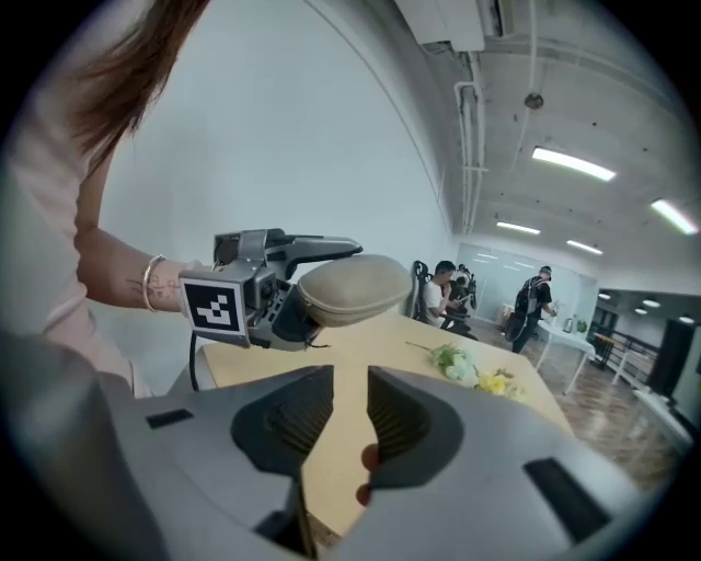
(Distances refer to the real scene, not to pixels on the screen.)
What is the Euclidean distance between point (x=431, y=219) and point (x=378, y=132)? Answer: 156.9cm
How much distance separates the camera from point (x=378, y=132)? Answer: 75.9cm
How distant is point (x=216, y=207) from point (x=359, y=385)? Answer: 58.9cm
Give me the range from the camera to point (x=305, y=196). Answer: 55.3cm
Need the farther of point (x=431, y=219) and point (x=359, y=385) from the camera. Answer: point (x=431, y=219)
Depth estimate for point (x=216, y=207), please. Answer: 34.0cm
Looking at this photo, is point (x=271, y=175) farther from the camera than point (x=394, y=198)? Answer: no
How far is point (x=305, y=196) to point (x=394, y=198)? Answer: 78.4cm
